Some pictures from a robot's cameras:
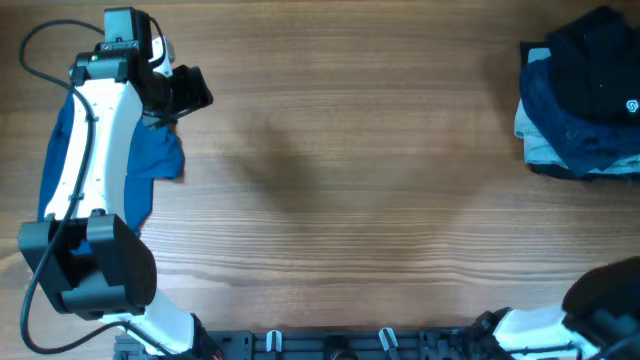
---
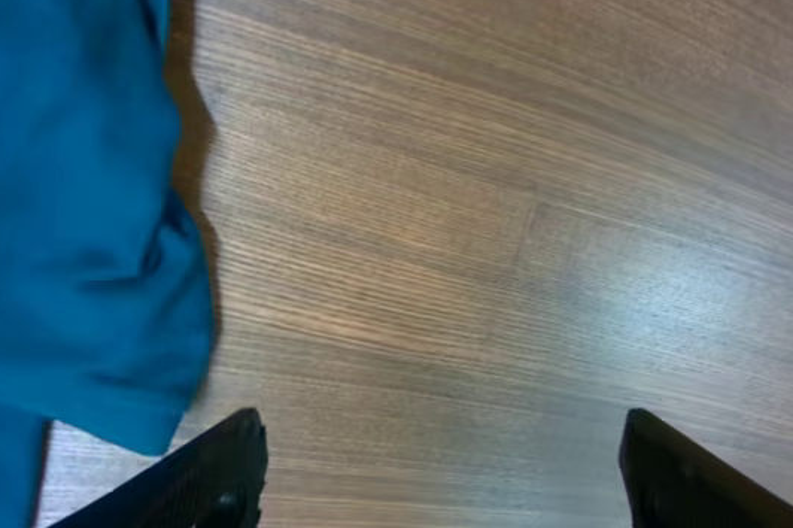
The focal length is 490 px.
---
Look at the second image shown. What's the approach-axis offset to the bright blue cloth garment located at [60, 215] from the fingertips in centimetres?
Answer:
About 9.8 cm.
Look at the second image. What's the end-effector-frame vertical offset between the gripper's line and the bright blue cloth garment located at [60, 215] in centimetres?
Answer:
Up: 0.8 cm.
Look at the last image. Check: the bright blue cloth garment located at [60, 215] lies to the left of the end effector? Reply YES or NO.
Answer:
YES.
